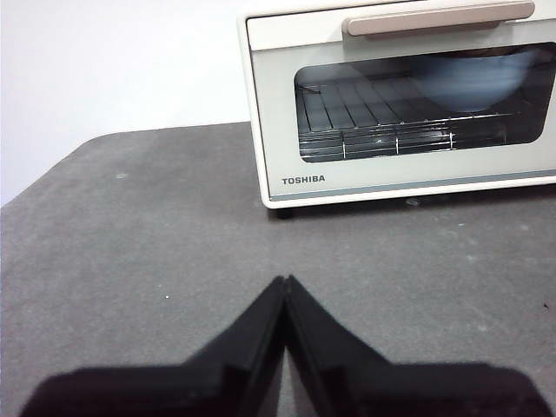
If the gripper were to line up with the bowl at column 477, row 78, would it shift left or right?
=> right
How far forward is the bowl at column 477, row 78, measured from the fingertips along where the gripper points?
=> 24.9 centimetres
